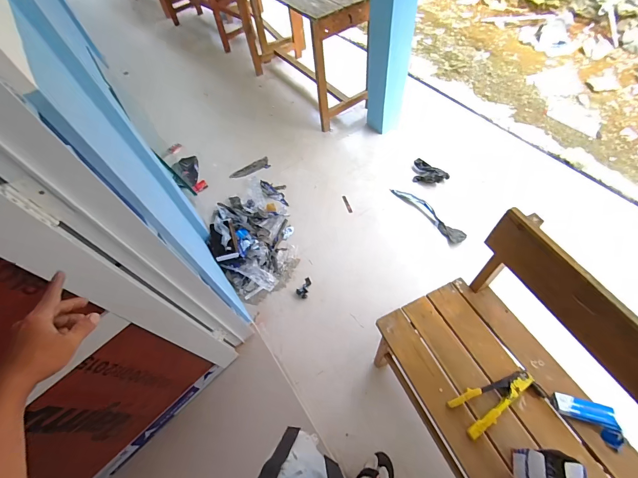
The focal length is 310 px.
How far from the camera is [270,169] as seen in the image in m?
2.03

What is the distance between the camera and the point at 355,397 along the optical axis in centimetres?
129.0

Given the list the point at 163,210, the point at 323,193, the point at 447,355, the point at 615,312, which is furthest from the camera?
the point at 323,193

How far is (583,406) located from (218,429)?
4.096ft

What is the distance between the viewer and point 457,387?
0.90 metres

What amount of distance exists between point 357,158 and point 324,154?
226 mm

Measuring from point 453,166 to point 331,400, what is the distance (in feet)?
4.81

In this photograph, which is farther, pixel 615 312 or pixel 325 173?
pixel 325 173

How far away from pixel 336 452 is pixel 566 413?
2.537 feet

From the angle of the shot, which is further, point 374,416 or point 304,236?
point 304,236

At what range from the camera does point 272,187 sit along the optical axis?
1.94 meters

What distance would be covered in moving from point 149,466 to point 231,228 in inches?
42.38

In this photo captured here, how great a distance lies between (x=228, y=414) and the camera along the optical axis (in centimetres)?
130.0

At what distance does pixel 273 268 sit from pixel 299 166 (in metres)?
0.78

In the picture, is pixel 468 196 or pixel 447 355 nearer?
pixel 447 355

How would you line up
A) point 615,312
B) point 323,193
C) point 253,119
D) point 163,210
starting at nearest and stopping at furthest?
point 615,312 → point 163,210 → point 323,193 → point 253,119

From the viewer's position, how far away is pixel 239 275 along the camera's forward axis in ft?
5.31

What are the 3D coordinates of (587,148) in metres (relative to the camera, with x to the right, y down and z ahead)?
(1.812, -0.610, 2.092)

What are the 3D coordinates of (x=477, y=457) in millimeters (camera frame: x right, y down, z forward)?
(409, 566, 801)

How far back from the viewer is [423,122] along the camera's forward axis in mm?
2353

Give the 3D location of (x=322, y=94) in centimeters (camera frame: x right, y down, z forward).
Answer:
(2.1, -91.8, 196.7)

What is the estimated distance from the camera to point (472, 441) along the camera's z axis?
0.82 meters

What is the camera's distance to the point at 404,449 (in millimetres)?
1174
